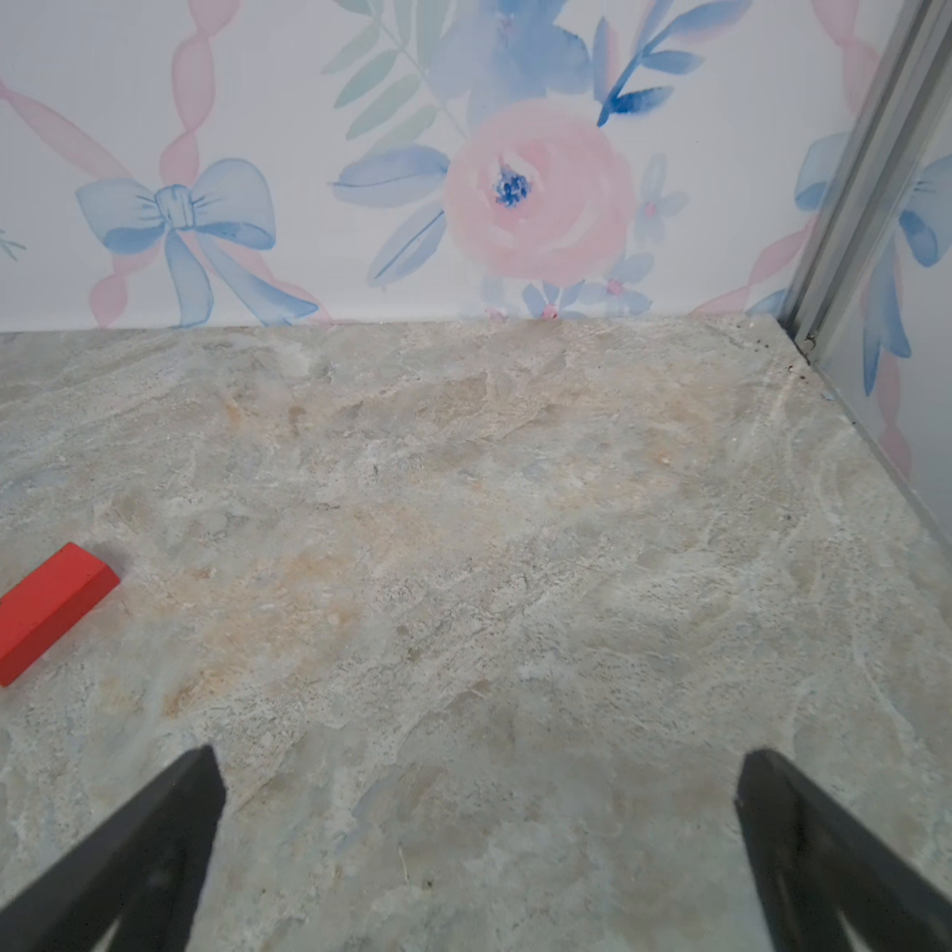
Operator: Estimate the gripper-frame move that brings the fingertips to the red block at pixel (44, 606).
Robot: left by 213 mm; down by 77 mm; forward by 136 mm
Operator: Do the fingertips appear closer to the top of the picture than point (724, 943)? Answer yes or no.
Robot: yes
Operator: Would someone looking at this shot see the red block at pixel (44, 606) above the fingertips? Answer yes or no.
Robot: yes
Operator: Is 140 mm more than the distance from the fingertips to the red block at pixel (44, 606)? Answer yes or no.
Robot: no
